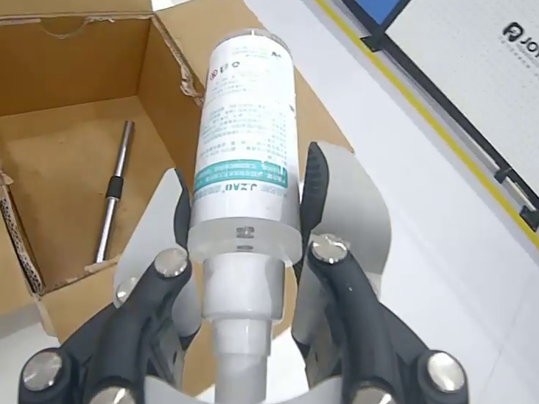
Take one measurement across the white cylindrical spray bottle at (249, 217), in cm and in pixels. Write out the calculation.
Actual size ≈ 3.1 cm
Edge pixels: (191, 217), (298, 217)
Size in pixels = 298 − 191 = 107 px
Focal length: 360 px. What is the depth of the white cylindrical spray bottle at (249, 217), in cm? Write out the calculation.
Depth = focal length × actual size ÷ size in pixels = 360 × 3.1 ÷ 107 = 10.4 cm
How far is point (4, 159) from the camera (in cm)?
44.7
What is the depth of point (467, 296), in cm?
147.0
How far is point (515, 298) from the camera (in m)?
1.59
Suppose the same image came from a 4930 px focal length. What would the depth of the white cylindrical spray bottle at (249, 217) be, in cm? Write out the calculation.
Depth = focal length × actual size ÷ size in pixels = 4930 × 3.1 ÷ 107 = 142.8 cm
